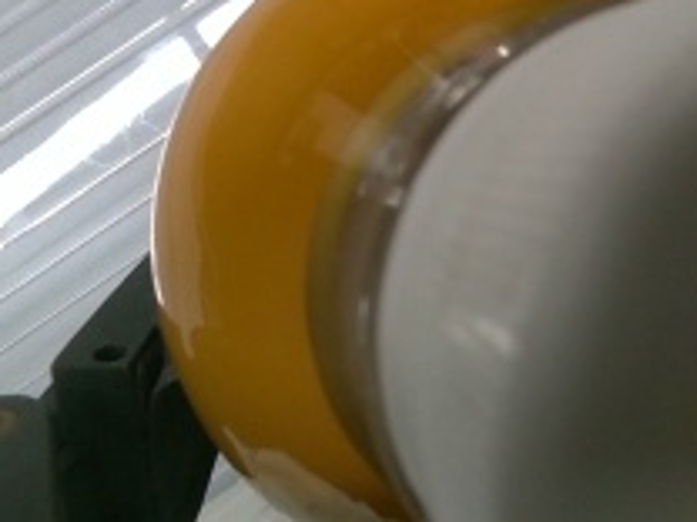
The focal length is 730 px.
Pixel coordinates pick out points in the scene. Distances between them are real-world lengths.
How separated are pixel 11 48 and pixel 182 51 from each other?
0.039 metres

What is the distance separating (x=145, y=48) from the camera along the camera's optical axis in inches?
6.91

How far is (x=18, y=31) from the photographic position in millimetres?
172

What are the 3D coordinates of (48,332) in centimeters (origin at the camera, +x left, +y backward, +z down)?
(7.4, -18.3, 1.8)

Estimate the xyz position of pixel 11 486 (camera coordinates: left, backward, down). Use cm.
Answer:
(3.2, -7.2, 2.2)

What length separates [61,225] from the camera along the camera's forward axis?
7.08 inches

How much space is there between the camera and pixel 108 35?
0.174 m

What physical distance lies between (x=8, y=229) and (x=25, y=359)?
3.2 centimetres

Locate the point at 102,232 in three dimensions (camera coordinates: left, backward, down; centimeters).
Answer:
(6.0, -18.1, -0.7)

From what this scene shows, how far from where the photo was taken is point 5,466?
0.075 meters

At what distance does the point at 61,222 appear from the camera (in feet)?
0.589

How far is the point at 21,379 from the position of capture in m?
0.185

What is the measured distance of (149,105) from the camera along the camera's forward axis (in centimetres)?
17.8

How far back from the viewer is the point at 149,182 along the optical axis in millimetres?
180
